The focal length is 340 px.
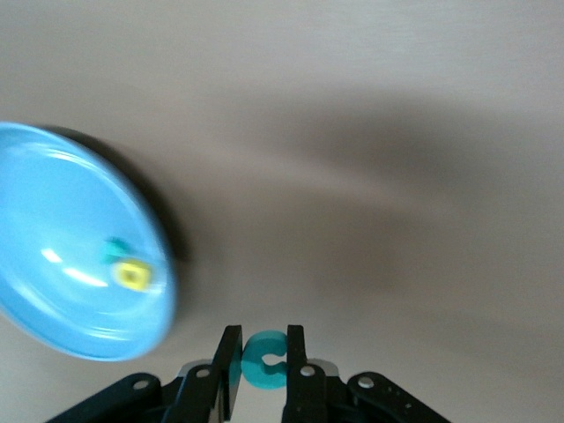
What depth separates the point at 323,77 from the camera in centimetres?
17.9

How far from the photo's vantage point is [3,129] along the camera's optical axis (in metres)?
0.227

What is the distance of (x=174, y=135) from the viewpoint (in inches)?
8.48

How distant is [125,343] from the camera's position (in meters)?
0.275

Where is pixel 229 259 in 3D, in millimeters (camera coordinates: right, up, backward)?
(-39, -31, -242)

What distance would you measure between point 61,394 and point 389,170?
42.1cm

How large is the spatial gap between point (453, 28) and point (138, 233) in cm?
22.7

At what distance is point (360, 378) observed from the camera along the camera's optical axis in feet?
0.362

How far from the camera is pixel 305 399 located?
0.096 m

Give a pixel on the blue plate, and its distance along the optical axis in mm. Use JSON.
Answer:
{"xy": [62, 203], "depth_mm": 259}

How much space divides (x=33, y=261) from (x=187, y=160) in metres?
0.186

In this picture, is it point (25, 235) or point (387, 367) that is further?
point (25, 235)

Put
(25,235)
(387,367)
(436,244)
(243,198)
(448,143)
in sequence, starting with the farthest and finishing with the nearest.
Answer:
(25,235) → (387,367) → (243,198) → (436,244) → (448,143)

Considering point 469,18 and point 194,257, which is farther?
point 194,257

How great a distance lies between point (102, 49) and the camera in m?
0.206

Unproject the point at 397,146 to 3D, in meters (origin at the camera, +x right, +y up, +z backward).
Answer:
(0.060, 0.037, -0.183)

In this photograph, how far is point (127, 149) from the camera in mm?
229

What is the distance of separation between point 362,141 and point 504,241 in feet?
0.315
